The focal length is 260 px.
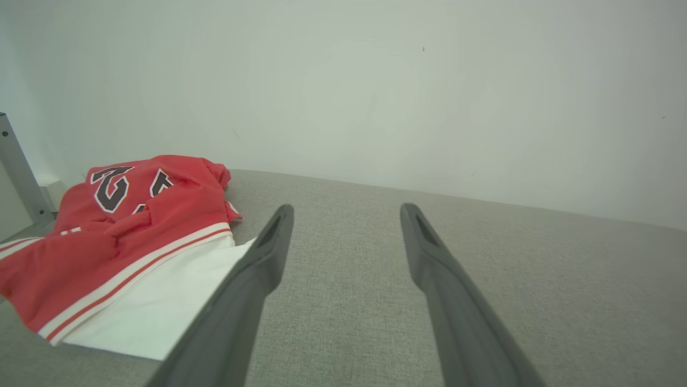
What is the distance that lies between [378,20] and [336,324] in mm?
550

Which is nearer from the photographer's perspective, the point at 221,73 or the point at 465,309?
the point at 465,309

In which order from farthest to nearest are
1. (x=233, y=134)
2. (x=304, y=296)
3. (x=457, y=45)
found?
(x=233, y=134) → (x=457, y=45) → (x=304, y=296)

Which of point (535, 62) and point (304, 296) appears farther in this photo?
point (535, 62)

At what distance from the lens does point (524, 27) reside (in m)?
0.48

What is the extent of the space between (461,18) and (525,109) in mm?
236

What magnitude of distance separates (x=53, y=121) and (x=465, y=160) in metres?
1.07

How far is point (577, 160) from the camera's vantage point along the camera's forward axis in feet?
1.93

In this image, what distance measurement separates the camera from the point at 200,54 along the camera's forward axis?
0.55 meters

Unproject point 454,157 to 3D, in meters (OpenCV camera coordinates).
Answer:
(0.269, -0.115, 0.609)

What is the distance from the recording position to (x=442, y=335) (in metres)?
0.07

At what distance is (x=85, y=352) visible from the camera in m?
0.19

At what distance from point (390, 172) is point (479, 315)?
1.946 feet

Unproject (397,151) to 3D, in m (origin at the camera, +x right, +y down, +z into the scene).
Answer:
(0.135, -0.129, 0.613)

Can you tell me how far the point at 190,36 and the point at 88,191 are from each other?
1.414ft

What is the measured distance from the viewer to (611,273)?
31.2 cm

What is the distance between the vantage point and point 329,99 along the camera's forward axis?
22.56 inches

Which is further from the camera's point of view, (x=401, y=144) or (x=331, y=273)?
(x=401, y=144)

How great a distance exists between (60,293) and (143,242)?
68 mm

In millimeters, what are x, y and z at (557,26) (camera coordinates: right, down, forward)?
(427, -352, 476)

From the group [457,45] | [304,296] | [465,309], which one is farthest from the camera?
[457,45]

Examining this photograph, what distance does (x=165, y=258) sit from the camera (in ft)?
0.79

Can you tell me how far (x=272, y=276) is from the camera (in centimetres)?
8.5
